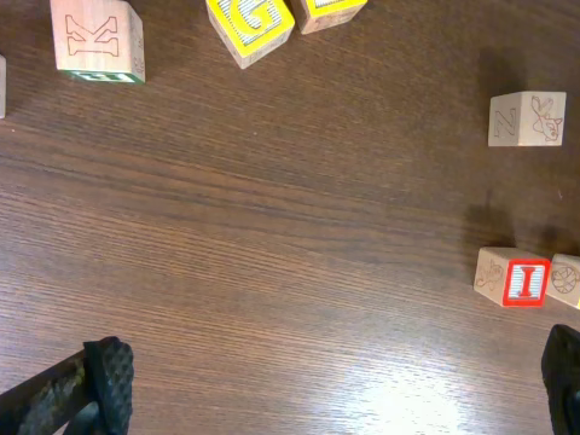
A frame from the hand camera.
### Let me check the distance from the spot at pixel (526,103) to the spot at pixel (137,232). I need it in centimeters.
23

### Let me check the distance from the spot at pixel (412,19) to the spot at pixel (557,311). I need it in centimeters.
23

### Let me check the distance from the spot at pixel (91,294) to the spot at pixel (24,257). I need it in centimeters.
4

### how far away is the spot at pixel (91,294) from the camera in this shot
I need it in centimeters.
22

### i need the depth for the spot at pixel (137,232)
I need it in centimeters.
22

